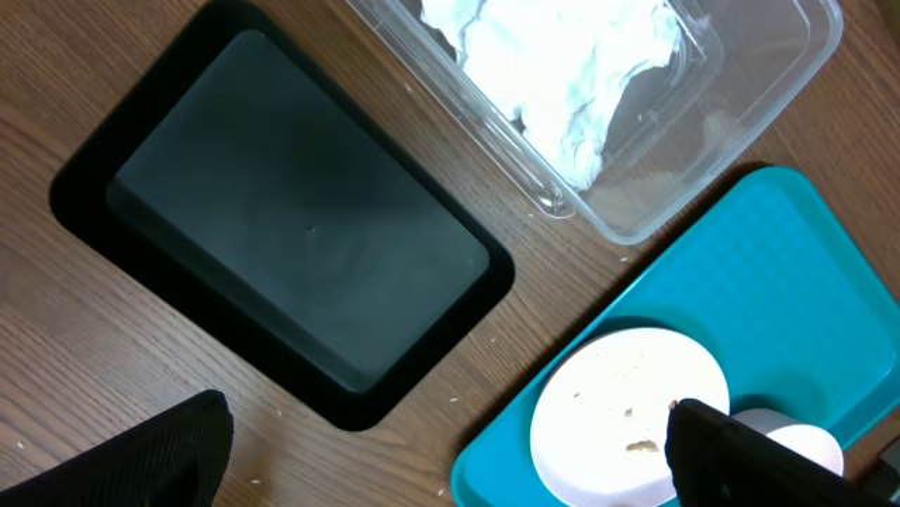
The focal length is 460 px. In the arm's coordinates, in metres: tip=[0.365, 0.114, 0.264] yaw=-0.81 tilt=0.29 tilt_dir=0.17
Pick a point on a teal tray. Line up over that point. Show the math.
Teal tray: pixel (764, 286)
Spot straight below the gripper: (395, 223)
Error right in the picture ~ 0.333 m
Error up in the picture ~ -0.062 m
Picture right, in the arm's axes = (cos(yaw), sin(yaw)) = (cos(-0.81), sin(-0.81)) = (0.689, -0.724)
Picture up, in the arm's axes = (-sin(yaw), cos(yaw)) = (0.724, 0.689)
Move = error right * picture right + error up * picture up = 0.333 * (0.689, -0.724) + (-0.062) * (0.724, 0.689) = (0.185, -0.284) m
Target = tip + move = (0.365, 0.114) + (0.185, -0.284) = (0.550, -0.170) m
Length of the move = sqrt(0.185**2 + (-0.284)**2) = 0.339 m
Lined up before the move (within 0.02 m)? 0.339 >= 0.02, so no
